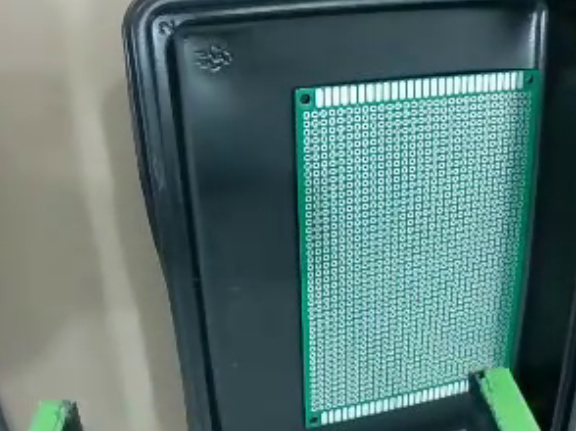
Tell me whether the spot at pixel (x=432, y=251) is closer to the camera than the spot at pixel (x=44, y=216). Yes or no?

no

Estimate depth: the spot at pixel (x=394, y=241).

8.6 inches

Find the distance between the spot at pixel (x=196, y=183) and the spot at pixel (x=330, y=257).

1.9 inches

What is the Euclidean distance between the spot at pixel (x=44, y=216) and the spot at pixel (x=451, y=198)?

4.8 inches

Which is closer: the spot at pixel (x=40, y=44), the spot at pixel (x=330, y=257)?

the spot at pixel (x=40, y=44)

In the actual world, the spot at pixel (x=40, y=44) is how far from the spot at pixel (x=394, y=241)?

4.7 inches

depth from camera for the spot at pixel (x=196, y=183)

7.5 inches

